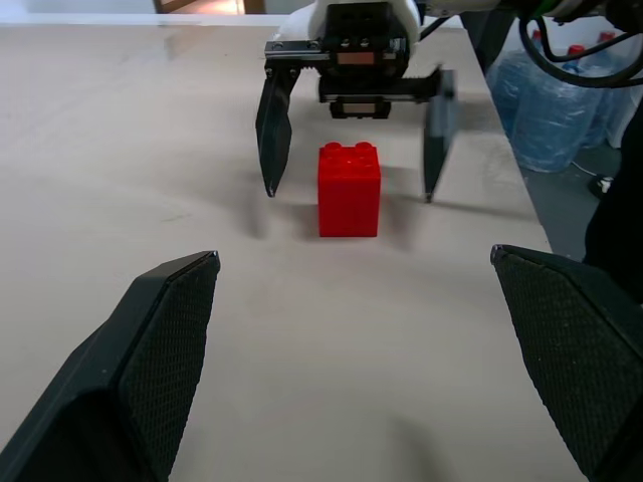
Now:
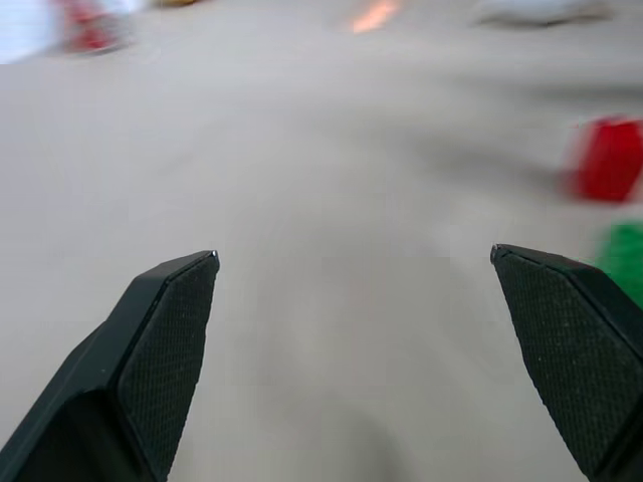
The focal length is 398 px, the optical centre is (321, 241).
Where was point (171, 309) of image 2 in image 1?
on the gripper
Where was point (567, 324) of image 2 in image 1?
on the gripper
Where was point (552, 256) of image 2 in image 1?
on the gripper
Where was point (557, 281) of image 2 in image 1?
on the gripper
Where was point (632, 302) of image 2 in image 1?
on the gripper
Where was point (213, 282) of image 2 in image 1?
on the gripper
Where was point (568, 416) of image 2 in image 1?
on the gripper
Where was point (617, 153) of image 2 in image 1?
[347, 185]
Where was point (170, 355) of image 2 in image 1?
on the gripper
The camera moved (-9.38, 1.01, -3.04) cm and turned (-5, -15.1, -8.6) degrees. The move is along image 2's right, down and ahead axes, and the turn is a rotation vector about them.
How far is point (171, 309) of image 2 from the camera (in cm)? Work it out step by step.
Match in image 1: it moves with the camera, so can't triangulate
Depth ≈ 7.2 cm
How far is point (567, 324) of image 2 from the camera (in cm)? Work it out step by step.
Match in image 1: it moves with the camera, so can't triangulate
Depth ≈ 7.2 cm
